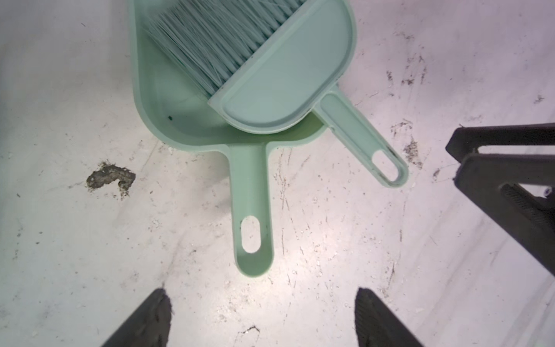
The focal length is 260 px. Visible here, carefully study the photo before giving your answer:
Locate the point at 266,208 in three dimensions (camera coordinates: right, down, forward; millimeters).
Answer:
(-9, 23, 188)

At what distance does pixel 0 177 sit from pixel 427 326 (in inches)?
15.32

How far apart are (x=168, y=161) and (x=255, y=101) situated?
79 mm

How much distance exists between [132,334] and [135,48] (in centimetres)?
15.1

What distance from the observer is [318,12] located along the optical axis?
0.604ft

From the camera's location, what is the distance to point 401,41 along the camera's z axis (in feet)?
0.743

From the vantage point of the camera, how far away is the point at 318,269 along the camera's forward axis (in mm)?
242

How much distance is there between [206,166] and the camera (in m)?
0.202

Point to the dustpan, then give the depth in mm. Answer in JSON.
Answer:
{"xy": [159, 97], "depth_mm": 184}

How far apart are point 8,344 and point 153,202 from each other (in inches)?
5.47

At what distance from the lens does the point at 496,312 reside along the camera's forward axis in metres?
0.310

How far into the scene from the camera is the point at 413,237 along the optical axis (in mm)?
264

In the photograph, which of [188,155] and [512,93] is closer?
[188,155]

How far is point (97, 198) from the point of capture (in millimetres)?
185

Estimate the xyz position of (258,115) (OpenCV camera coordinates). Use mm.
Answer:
(-14, -38, 178)

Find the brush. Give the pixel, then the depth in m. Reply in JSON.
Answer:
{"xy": [286, 61], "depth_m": 0.181}

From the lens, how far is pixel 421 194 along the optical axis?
25.8cm

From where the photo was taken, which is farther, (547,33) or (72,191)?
(547,33)
